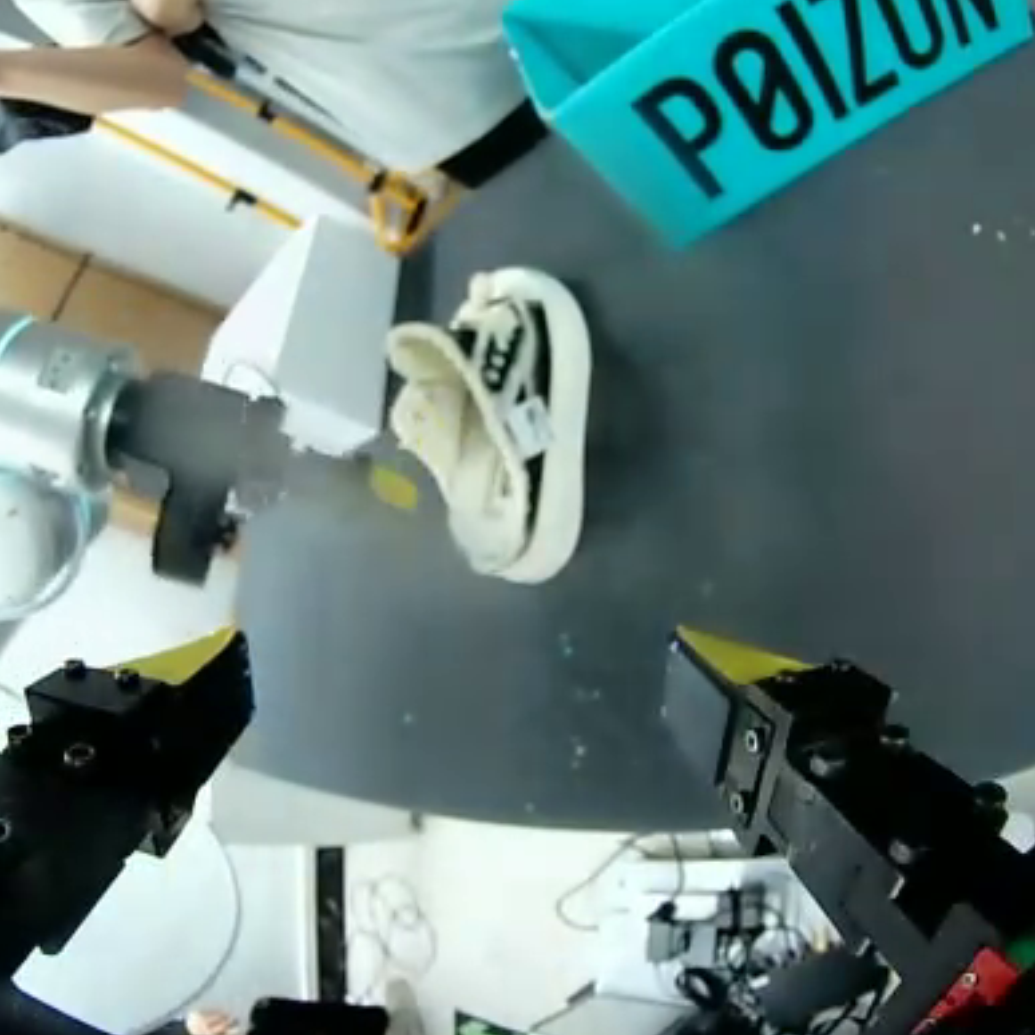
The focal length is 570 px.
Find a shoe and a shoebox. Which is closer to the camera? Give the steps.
Shoe: pixel (504, 426), depth ≈ 36.6 cm
Shoebox: pixel (782, 22), depth ≈ 22.6 cm
Comparison: 22.6 < 36.6
Closer: shoebox
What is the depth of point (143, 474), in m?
0.288
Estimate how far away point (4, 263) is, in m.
1.288
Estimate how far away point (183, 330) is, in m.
1.655
